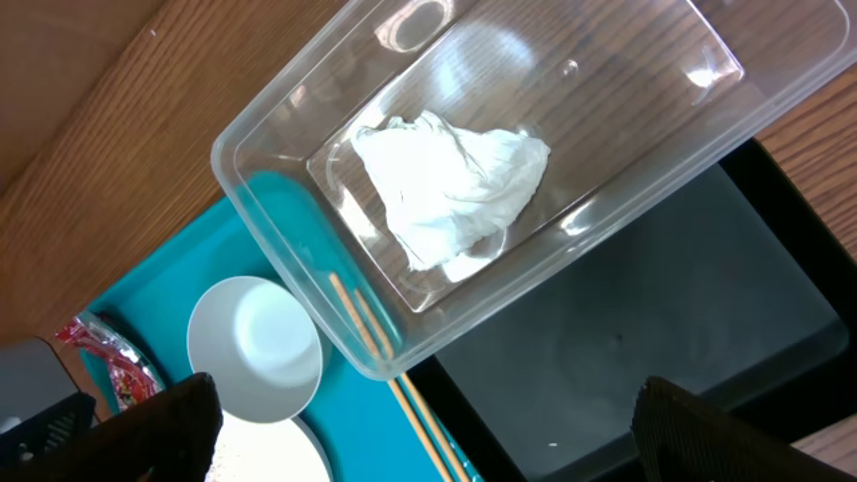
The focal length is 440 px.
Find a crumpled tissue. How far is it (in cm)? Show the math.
Pixel: (449, 188)
Endpoints: (425, 269), (454, 127)
Span in the image = √((454 − 425)² + (269 − 127)²) = 145 px
Actual span ≈ 11.1 cm
Depth = focal length × actual span / span in the image = 440 × 11.1 / 145 = 33.7 cm
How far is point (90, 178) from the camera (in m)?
0.421
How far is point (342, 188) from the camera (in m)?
0.360
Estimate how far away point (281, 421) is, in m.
0.350
